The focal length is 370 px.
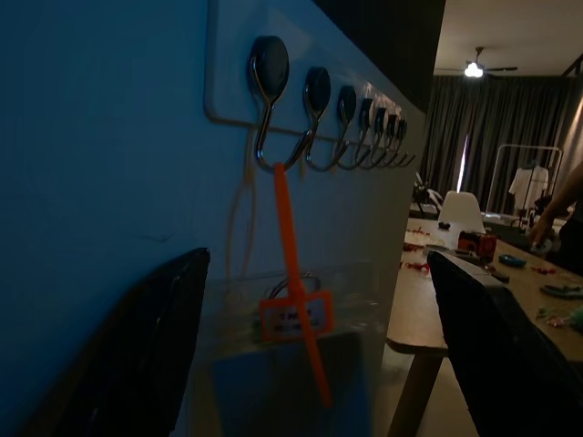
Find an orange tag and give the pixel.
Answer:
[293,315]

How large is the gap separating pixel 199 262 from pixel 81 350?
1.35 inches

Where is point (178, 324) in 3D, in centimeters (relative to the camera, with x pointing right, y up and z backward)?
(-2.5, -2.3, -7.9)

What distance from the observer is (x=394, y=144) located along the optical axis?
1.107ft

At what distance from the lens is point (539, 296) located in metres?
0.848

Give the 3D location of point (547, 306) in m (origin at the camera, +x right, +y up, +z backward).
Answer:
(0.568, -0.194, -0.799)

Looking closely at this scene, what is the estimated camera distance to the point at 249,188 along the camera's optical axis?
13.4 centimetres

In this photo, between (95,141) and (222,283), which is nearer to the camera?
(95,141)

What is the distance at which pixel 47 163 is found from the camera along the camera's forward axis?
2.78 inches

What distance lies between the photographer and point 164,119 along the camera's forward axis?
9.3 cm

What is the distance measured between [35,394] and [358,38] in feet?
0.731

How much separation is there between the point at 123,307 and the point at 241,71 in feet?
0.254

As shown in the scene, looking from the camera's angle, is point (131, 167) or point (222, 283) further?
point (222, 283)

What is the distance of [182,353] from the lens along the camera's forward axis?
0.081 metres

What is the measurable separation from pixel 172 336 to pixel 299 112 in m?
0.109

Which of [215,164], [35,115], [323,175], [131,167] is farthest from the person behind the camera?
[323,175]

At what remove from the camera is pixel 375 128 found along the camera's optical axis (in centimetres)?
26.8

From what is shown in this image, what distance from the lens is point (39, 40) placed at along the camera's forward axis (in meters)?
0.066
